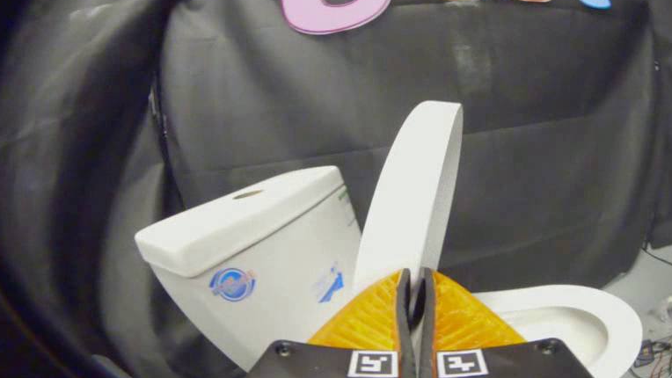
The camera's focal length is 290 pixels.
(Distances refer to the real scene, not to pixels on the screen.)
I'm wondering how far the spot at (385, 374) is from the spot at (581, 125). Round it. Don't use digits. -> eighty-three centimetres
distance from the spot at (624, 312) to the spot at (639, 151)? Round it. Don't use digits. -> sixty-eight centimetres
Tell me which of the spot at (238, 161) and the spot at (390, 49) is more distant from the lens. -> the spot at (238, 161)
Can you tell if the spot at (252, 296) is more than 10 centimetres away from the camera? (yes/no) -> yes
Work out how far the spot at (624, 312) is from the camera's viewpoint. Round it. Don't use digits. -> twenty-two centimetres
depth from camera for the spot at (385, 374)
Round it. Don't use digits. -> seven centimetres
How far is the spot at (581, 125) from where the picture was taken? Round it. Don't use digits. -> fifty-four centimetres
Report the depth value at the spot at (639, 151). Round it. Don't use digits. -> fifty centimetres
